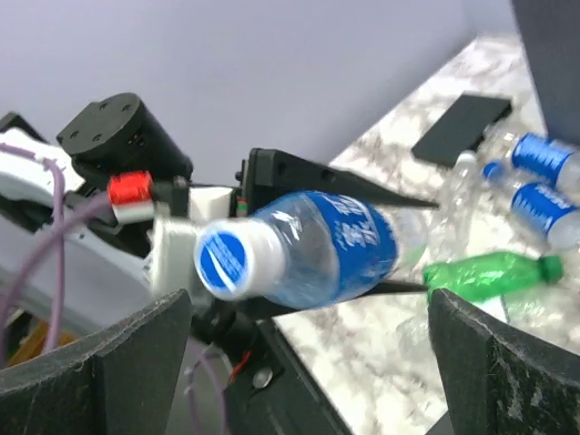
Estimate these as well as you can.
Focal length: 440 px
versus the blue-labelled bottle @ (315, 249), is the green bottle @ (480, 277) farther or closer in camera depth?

Farther

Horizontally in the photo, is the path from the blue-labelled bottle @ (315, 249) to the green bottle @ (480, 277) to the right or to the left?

Right

